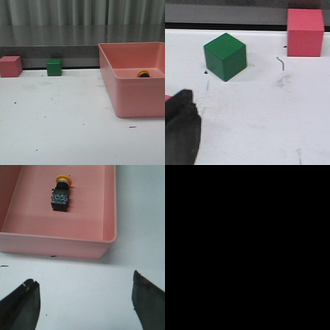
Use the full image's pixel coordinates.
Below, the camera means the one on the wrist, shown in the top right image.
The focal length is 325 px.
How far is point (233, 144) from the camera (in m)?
0.424
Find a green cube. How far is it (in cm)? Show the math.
Location: (225, 56)
Edges: (207, 68), (244, 43)
Span in pixels = sqrt((244 - 207)^2 + (68 - 43)^2) = 45 px
Real span: about 7.3 cm
Distance = focal length * real span / span in pixels = 325 * 7.3 / 45 = 52.7 cm
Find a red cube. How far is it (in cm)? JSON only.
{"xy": [306, 32], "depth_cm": 52.8}
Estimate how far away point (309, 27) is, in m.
0.530
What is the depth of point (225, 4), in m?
0.576
